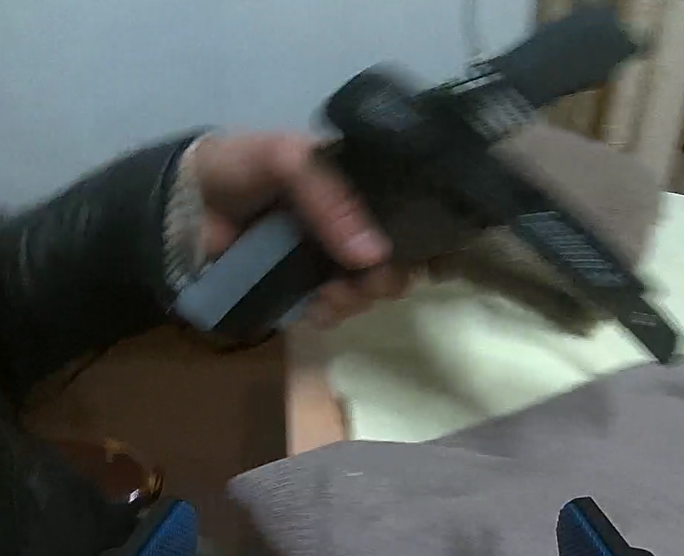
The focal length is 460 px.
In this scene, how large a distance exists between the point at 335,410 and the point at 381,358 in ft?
0.148

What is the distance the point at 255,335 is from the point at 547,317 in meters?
0.201

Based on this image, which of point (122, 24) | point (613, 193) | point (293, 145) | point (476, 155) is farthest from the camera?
point (122, 24)

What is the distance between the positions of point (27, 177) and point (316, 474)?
1.168 meters

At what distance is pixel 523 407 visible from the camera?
22.2cm

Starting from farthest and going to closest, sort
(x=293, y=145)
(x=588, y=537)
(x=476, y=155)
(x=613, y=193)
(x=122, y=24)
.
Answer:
(x=122, y=24) > (x=613, y=193) > (x=293, y=145) > (x=476, y=155) > (x=588, y=537)

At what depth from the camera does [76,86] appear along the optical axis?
34.25 inches

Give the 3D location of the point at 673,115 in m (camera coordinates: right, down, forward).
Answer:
(0.576, -0.328, 0.635)

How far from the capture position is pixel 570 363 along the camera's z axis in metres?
0.253

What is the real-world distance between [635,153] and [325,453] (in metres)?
0.809

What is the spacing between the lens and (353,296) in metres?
0.190

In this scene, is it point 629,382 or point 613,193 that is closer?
point 629,382

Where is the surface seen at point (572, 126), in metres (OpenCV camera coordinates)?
(0.428, -0.310, 0.773)

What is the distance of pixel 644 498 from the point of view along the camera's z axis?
0.167 m

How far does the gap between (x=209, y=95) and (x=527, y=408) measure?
0.977 metres

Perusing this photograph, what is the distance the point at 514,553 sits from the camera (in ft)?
0.484

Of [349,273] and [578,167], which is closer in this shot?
[349,273]

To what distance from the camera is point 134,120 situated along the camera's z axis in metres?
0.953

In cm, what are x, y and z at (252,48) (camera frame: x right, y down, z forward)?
(-20.1, -51.7, 92.0)

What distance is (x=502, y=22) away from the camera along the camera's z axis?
36.63 inches

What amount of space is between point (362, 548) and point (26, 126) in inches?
46.52

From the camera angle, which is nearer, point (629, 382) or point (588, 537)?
point (588, 537)

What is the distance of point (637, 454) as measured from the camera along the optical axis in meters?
0.190
